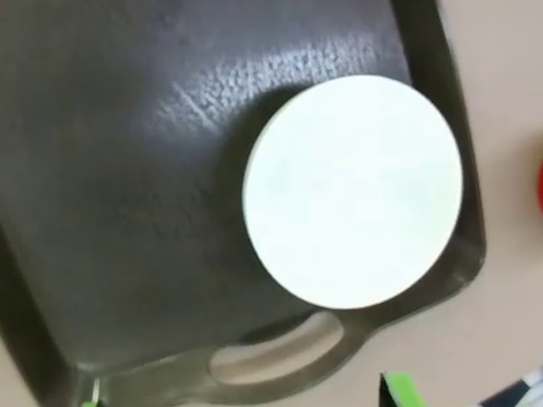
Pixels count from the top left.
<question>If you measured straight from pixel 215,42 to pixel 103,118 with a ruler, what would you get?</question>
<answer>6.9 centimeters</answer>
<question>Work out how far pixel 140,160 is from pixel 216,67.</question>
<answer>6.2 centimeters</answer>
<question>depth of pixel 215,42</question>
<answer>24.3 centimeters</answer>
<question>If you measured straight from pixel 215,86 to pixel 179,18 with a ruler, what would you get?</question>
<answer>4.0 centimeters</answer>
